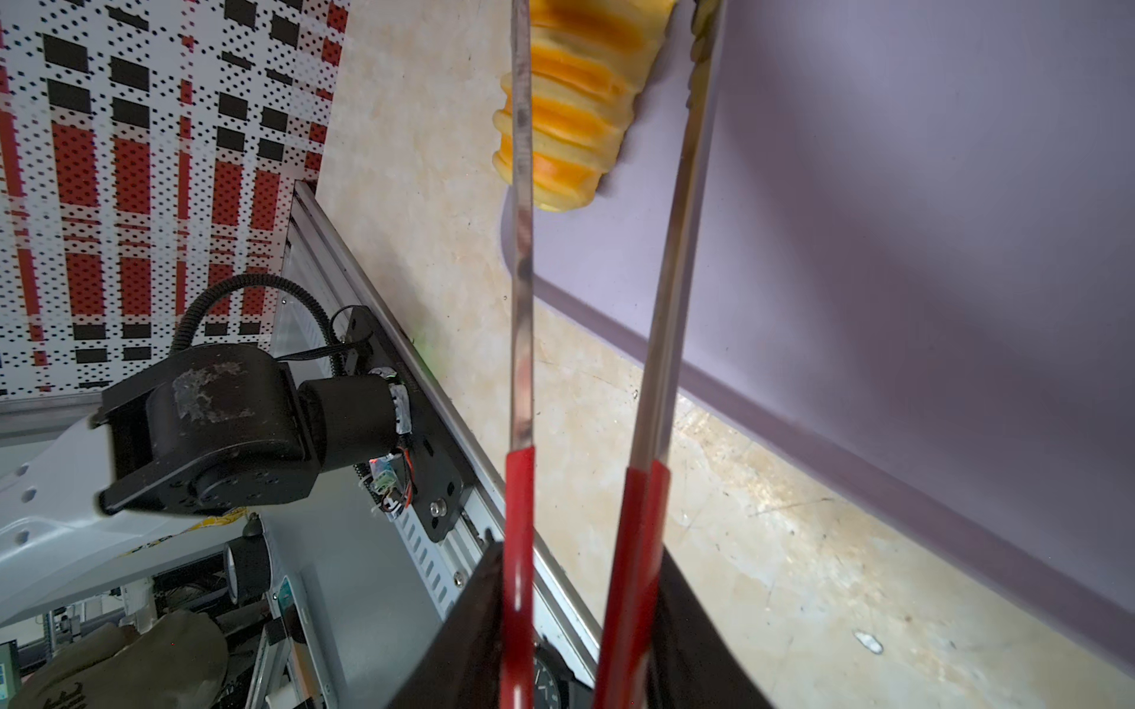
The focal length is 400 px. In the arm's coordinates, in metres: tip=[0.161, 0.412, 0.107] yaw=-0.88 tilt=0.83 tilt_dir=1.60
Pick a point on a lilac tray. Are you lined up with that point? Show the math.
Lilac tray: at (912, 333)
Going straight down, the gripper lands at: (717, 475)
Error right in the picture ≈ 0.063 m
Error up in the picture ≈ 0.054 m
Picture right, in the arm's axes = (cos(yaw), sin(yaw)) = (cos(-0.88), sin(-0.88)) = (0.637, -0.771)
Picture up, in the arm's axes = (-sin(yaw), cos(yaw)) = (0.771, 0.637)
Move = error right × picture right + error up × picture up = 0.063 × (0.637, -0.771) + 0.054 × (0.771, 0.637) = (0.082, -0.014) m
New position = tip + move = (0.161, 0.412) + (0.082, -0.014) = (0.243, 0.398) m
Distance to move = √(0.082² + (-0.014)²) = 0.083 m
Lined up (within 0.02 m)? 0.083 ≥ 0.02, so no
